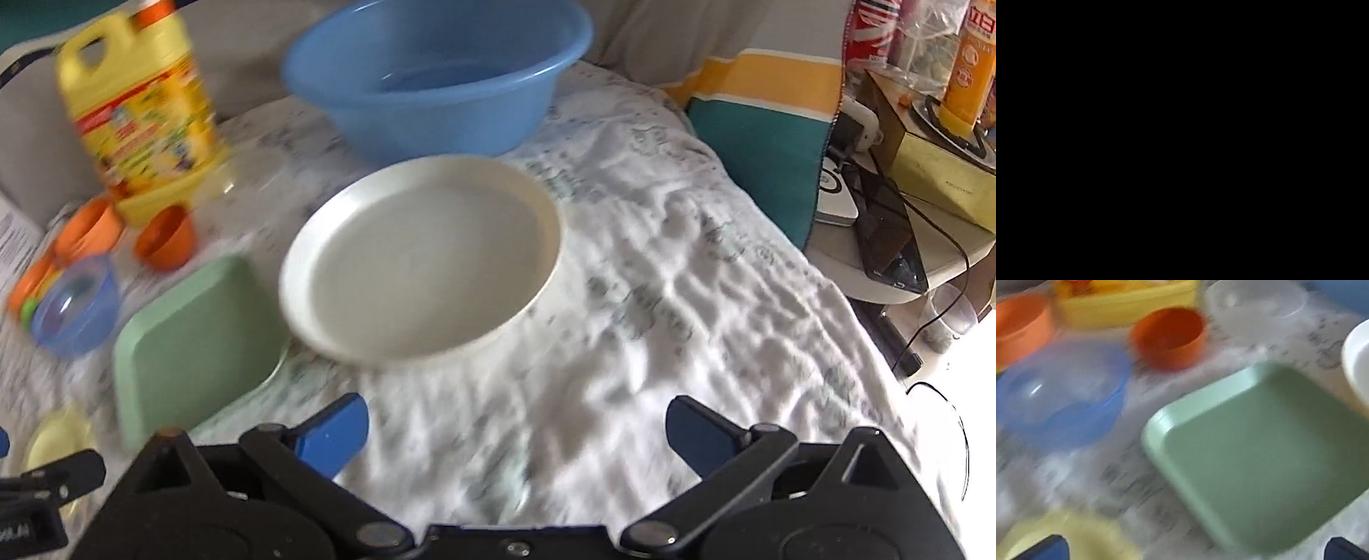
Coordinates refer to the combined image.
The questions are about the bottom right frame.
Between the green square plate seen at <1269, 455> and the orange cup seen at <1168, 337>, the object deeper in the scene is the orange cup.
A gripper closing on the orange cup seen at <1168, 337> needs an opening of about 7cm.
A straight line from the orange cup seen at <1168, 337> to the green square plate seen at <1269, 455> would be 15cm long.
